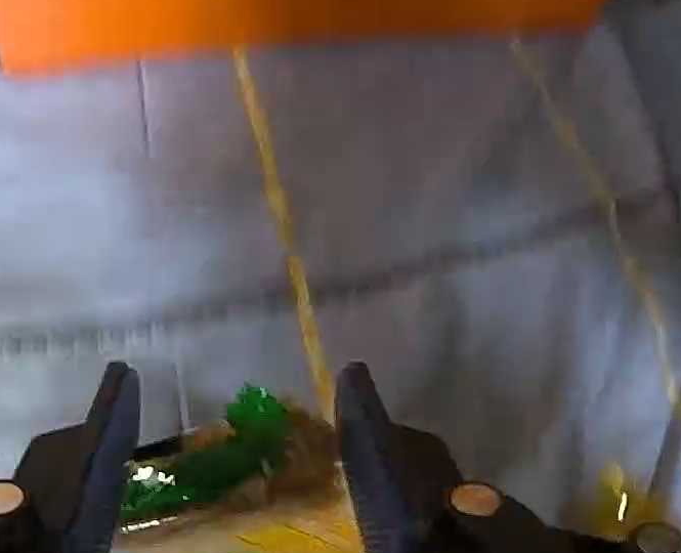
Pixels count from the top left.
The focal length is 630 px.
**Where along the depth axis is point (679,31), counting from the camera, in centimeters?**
40.5 centimeters

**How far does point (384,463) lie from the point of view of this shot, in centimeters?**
9.1 centimeters

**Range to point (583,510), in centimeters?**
21.0 centimeters

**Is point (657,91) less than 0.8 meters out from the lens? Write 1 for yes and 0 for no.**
1

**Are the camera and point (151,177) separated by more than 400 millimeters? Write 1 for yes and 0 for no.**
0

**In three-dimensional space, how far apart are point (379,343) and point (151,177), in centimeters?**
11.0 centimeters

